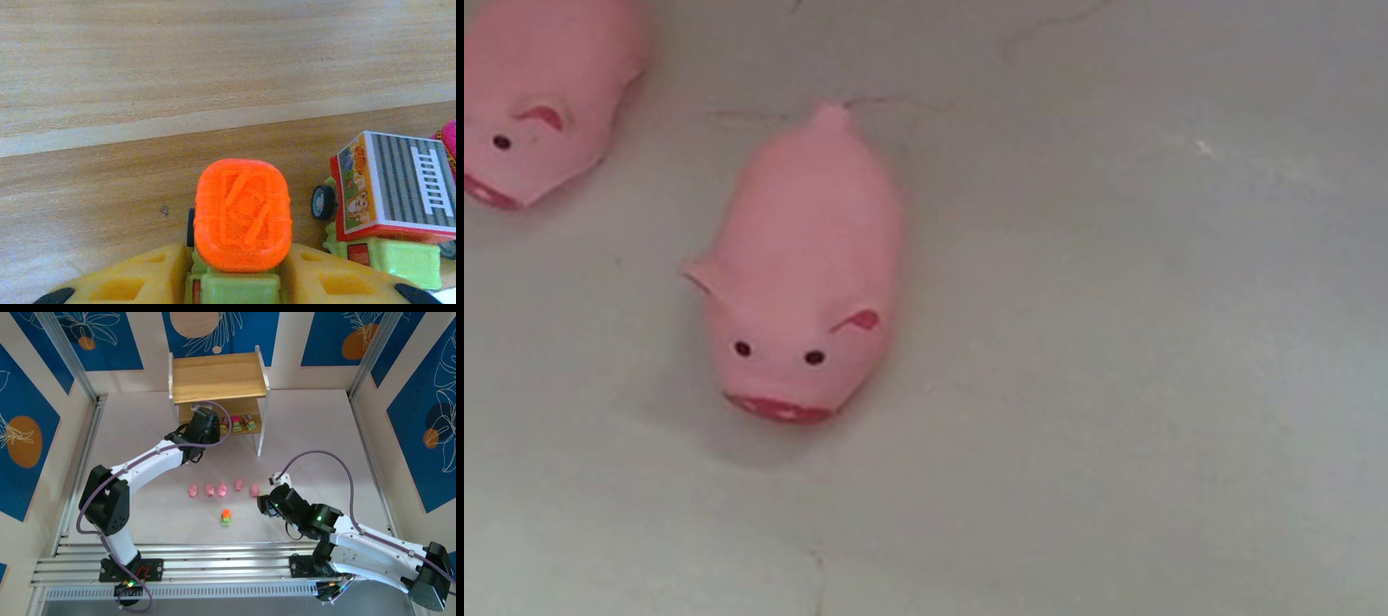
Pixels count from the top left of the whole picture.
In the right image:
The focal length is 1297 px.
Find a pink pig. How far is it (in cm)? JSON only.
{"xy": [805, 257], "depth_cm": 19.9}
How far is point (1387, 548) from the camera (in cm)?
19.9
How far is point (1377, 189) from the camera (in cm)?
22.0
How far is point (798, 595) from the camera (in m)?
0.206
